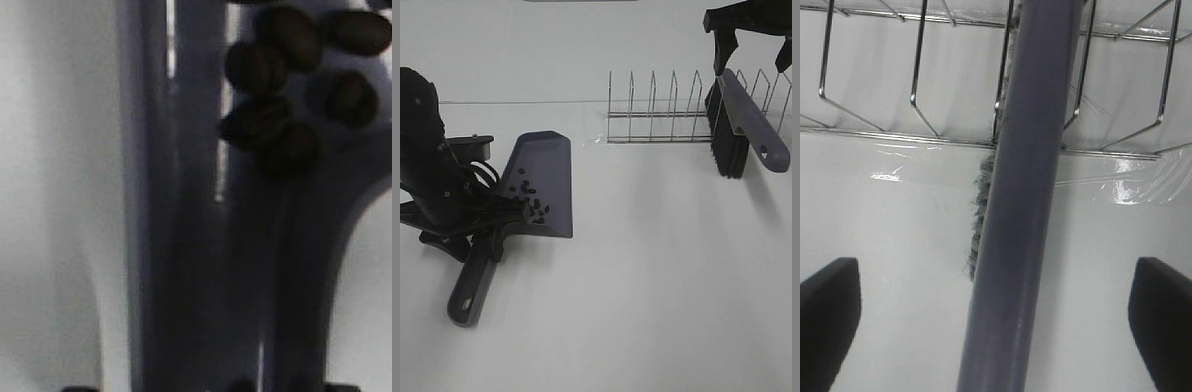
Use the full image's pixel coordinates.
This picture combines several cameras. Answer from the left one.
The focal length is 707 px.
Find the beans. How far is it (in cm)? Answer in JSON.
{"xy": [303, 40], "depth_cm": 11.4}
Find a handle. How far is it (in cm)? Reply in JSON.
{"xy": [210, 297], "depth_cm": 12.7}
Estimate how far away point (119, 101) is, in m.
0.116
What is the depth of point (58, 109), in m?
0.116
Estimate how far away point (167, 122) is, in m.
0.117
